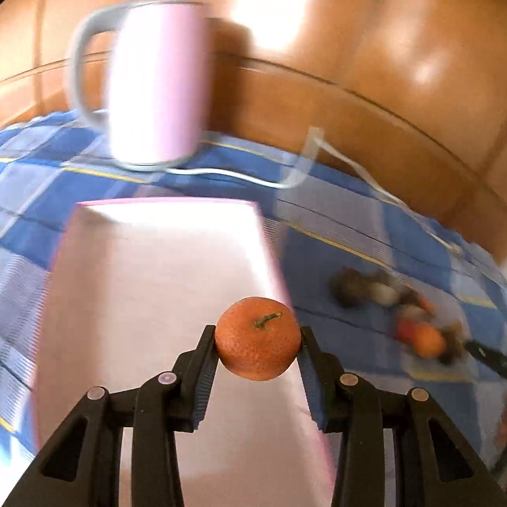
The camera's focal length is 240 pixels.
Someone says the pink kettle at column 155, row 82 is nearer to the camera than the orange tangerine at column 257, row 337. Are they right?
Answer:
no
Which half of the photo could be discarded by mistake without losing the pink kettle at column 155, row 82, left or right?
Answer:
right
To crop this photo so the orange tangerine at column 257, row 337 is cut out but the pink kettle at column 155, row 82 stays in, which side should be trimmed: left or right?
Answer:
right
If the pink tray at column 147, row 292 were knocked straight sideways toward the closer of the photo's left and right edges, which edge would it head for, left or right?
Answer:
left
